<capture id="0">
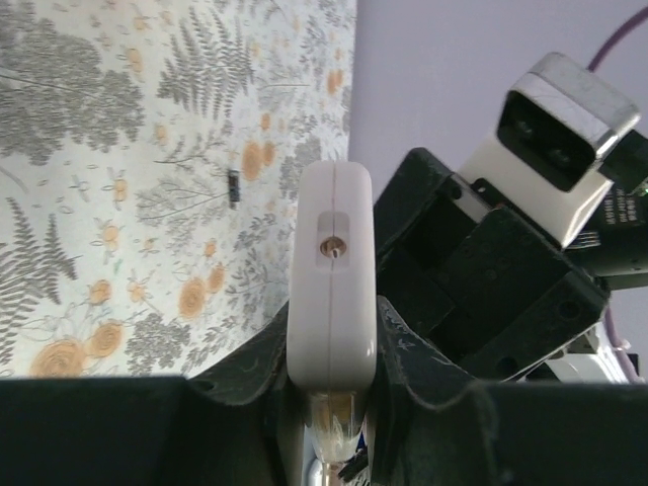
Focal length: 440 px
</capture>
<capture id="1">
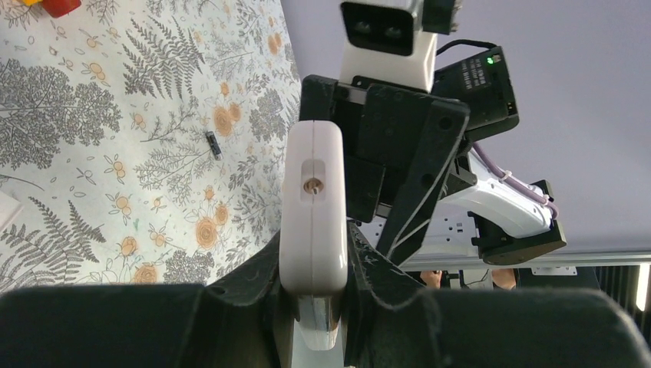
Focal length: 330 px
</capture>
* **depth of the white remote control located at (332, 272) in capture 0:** 3.5 inches.
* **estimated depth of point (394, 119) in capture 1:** 8.0 inches.
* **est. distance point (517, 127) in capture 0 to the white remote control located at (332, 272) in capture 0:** 4.9 inches.
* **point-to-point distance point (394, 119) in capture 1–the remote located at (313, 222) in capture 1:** 5.5 inches.
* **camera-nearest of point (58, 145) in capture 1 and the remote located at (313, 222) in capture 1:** The remote located at (313, 222) in capture 1.
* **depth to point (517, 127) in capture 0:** 6.8 inches.
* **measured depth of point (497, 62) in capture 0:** 29.1 inches.
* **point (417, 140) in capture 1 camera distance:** 8.0 inches.
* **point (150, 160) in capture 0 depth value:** 14.2 inches.
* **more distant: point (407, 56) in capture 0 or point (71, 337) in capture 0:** Point (407, 56) in capture 0.
